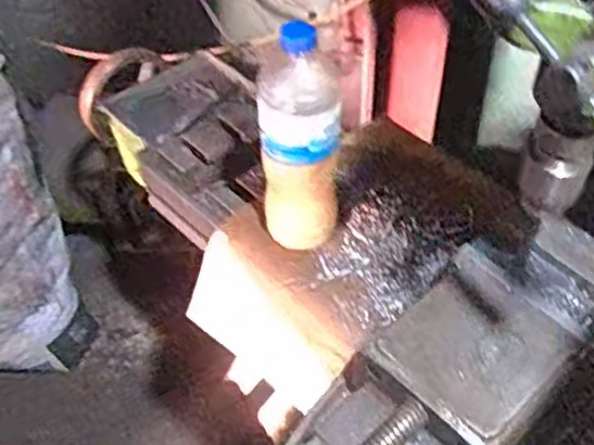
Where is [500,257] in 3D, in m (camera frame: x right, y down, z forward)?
(0.190, 0.033, 0.635)

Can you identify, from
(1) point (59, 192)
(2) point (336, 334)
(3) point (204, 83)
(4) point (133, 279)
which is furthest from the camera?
(4) point (133, 279)

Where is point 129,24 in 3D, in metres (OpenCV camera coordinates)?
(-0.405, -0.487, 1.846)

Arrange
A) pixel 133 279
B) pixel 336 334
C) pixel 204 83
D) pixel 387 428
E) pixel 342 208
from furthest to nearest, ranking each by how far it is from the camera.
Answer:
pixel 133 279 > pixel 204 83 > pixel 342 208 > pixel 336 334 > pixel 387 428

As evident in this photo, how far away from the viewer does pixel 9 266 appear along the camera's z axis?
148.3cm

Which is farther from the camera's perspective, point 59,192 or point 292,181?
point 59,192

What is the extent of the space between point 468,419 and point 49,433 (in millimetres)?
1388

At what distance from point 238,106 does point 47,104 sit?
95.9 cm

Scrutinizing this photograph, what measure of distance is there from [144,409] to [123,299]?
29.7 centimetres

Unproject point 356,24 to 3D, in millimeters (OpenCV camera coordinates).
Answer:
(142, -457, 1645)

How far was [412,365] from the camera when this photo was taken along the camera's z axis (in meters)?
0.562

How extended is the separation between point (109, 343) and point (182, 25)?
0.802 m

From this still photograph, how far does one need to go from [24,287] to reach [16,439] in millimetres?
395

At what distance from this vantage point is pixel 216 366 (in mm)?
1712

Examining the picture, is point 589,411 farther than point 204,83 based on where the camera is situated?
No

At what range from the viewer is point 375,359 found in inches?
22.77

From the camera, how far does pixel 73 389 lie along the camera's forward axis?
1734 millimetres

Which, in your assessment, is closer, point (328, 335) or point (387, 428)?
point (387, 428)

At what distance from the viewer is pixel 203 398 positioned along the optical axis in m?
1.687

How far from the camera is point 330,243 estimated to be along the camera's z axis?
79.2 cm

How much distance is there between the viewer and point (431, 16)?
60.10 inches

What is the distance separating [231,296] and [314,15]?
26.53 inches

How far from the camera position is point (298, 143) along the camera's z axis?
0.663 meters
